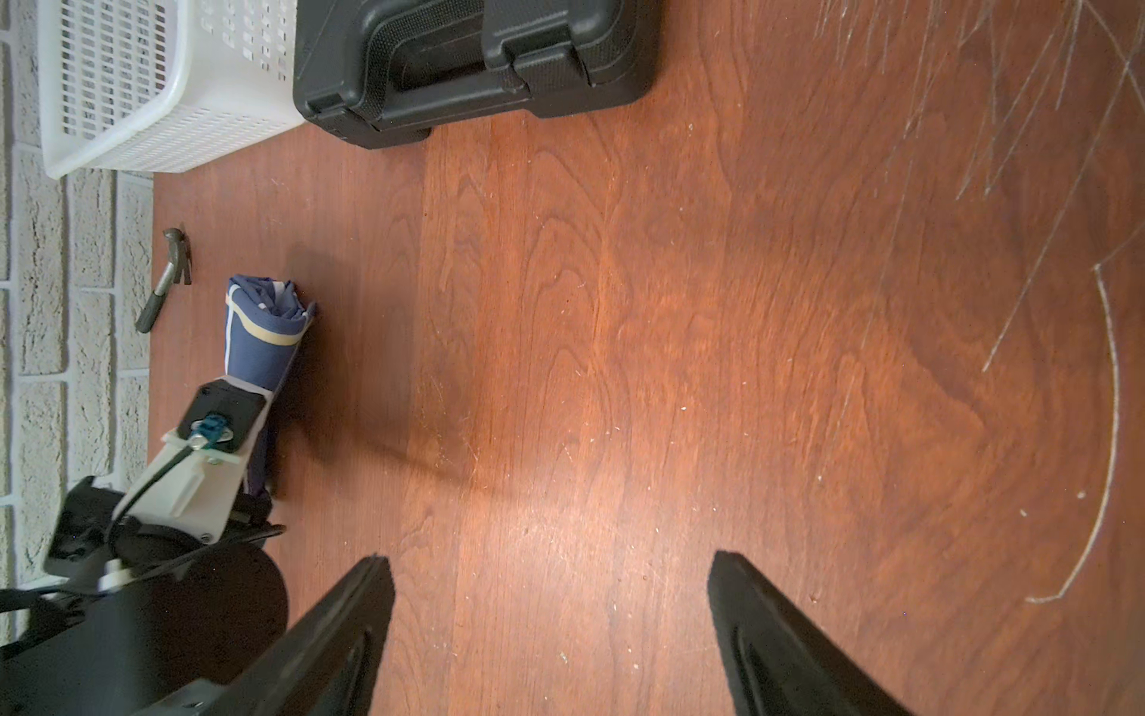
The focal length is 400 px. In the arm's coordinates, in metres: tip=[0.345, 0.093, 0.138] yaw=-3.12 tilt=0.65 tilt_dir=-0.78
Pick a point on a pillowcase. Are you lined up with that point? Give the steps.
Pillowcase: at (260, 335)
Going straight down, the gripper lands at: (676, 454)
Gap right in the picture ≈ -0.309 m
Gap up in the picture ≈ 0.060 m
Picture right, in the arm's axes = (cos(yaw), sin(yaw)) = (cos(-3.12), sin(-3.12)) = (-1.000, -0.022)
Picture up, in the arm's axes = (-sin(yaw), cos(yaw)) = (0.022, -1.000)
Move = gap right × picture right + gap up × picture up = -0.309 × (-1.000, -0.022) + 0.060 × (0.022, -1.000) = (0.310, -0.053) m
Target = tip + move = (0.345, 0.093) + (0.310, -0.053) = (0.655, 0.040) m
Length of the move = √(0.310² + (-0.053)²) = 0.314 m
Lined up (within 0.02 m)? 0.314 ≥ 0.02, so no
